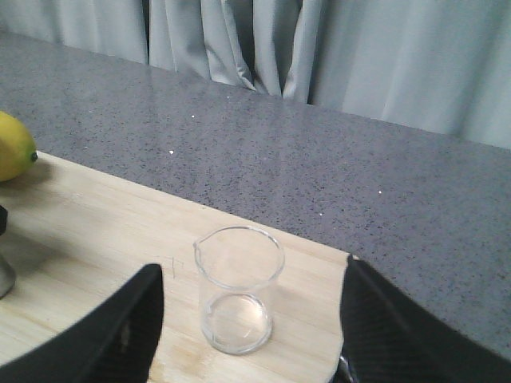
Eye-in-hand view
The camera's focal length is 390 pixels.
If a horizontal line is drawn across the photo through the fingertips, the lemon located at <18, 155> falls above it.
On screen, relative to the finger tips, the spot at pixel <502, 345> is lower.
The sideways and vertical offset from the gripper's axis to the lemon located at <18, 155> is 0.20m left and 0.02m down.
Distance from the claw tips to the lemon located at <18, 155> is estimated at 0.30m.
